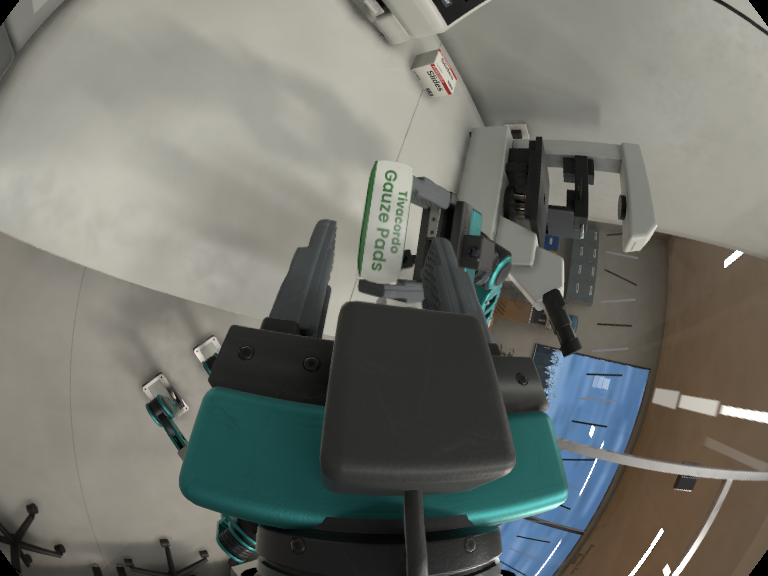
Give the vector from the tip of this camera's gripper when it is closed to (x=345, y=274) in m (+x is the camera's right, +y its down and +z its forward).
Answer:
(-0.064, -0.001, 0.313)

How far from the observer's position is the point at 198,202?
259 mm

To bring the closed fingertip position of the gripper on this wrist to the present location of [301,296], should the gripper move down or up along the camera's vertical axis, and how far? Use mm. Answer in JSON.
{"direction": "down", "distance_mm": 25}

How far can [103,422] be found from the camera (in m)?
0.591

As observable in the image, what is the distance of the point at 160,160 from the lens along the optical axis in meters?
0.211

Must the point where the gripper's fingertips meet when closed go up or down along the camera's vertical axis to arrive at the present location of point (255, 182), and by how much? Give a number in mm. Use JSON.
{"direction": "up", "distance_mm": 112}

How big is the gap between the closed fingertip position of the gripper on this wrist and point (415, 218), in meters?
0.478

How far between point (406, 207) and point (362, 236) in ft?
0.096

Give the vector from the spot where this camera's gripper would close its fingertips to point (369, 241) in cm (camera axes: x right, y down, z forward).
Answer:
(-0.6, -0.3, -0.8)

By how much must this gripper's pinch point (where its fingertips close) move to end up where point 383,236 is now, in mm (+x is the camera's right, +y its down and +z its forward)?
(1, -6, -7)

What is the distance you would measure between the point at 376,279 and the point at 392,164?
6.6 centimetres

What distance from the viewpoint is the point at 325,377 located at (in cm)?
6.5

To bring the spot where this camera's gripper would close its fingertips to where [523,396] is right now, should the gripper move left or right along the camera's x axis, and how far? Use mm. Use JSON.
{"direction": "right", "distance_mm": 42}

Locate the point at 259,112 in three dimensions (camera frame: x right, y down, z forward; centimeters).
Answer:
(-16.1, -22.7, 28.8)

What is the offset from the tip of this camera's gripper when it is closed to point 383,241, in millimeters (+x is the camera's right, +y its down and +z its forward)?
(1, -3, -7)

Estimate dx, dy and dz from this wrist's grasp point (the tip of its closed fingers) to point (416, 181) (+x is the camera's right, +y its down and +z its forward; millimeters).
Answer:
(27, -61, 50)

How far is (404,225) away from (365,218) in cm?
2.2

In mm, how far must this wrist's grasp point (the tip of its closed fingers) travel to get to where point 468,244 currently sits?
128

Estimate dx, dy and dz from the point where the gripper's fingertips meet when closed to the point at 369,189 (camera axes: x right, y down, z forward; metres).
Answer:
(-0.006, -0.032, -0.010)

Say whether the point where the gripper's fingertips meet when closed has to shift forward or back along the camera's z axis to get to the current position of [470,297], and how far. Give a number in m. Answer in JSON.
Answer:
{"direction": "back", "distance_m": 0.041}
